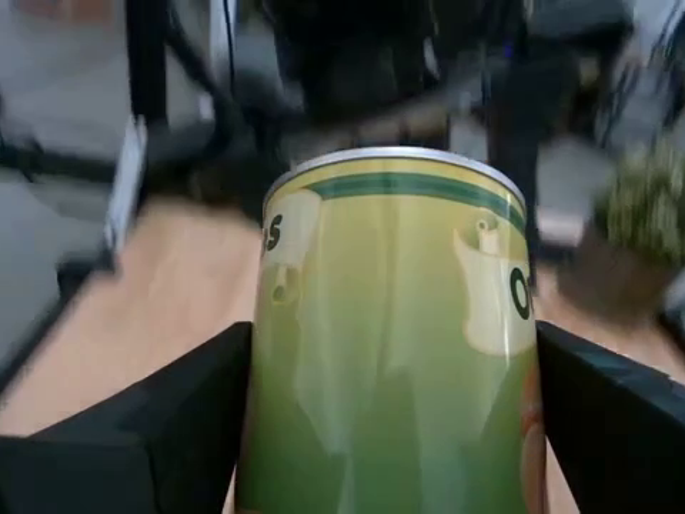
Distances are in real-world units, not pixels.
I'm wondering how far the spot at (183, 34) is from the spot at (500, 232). 57.1cm
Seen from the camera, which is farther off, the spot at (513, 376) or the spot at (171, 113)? The spot at (171, 113)
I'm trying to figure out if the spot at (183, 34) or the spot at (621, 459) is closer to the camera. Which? The spot at (621, 459)
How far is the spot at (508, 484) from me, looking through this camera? 7.4cm
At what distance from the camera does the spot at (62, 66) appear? 318.0cm
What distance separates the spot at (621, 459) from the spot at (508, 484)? 1.8cm
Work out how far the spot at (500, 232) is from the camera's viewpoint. 8.7cm
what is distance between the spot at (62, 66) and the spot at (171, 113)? 326.6cm
